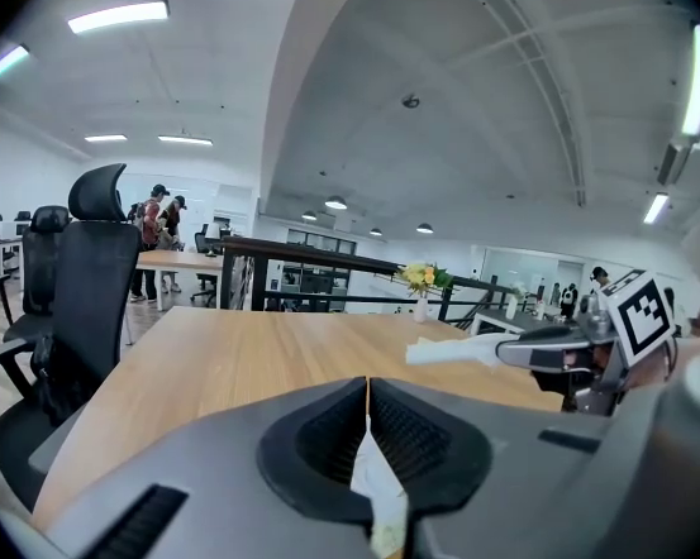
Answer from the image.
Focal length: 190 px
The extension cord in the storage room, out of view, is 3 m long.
Between point 199,208 and point 339,215, which is at greater depth?
Point 339,215, it's more distant.

how far is it point 198,244 to the wipe @ 450,353
Roughly 315 cm.

Which sits further from the lens, point 279,338 or point 198,244?
Point 198,244 is deeper.

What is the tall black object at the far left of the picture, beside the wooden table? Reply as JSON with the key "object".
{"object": "office chair"}

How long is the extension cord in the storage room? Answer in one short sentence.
The extension cord is 3 m long.

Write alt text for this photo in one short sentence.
A wide-angle view over a gripper at a wooden table in a bright office, with people in the background.

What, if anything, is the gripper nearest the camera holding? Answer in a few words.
A thin, whitish piece of material

Say which is nearer to the lens: point 287,329 or the wipe @ 450,353.
The wipe @ 450,353, it seems.

